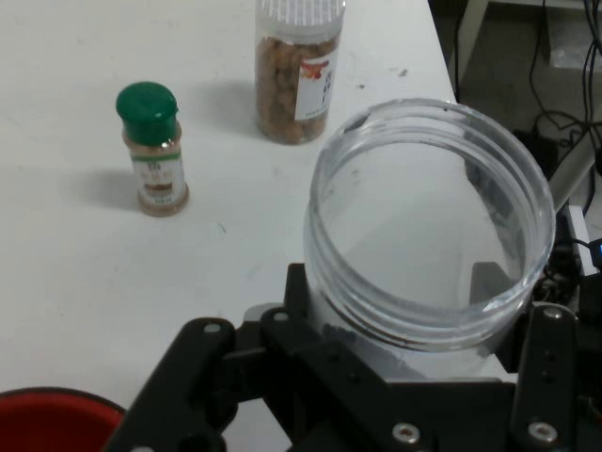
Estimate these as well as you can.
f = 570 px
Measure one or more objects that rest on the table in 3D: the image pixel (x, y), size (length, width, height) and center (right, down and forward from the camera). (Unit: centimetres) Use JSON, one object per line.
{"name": "green-capped spice bottle", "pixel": [151, 134], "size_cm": [3.5, 3.3, 10.1], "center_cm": [-9.8, -4.7, 39.3]}

